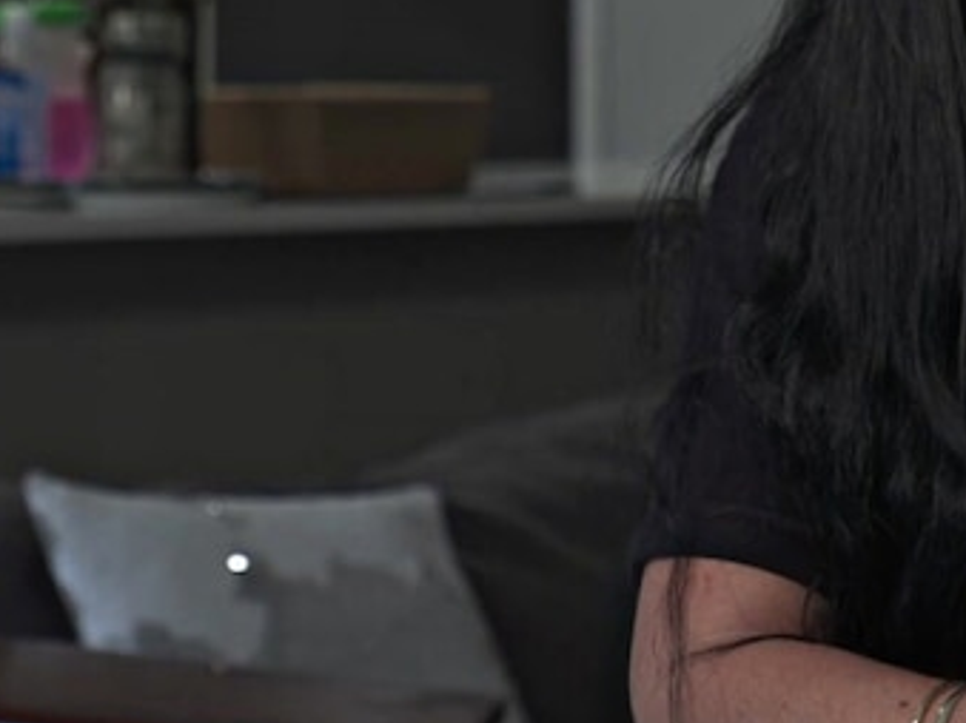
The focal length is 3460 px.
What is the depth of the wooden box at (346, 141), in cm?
372.3
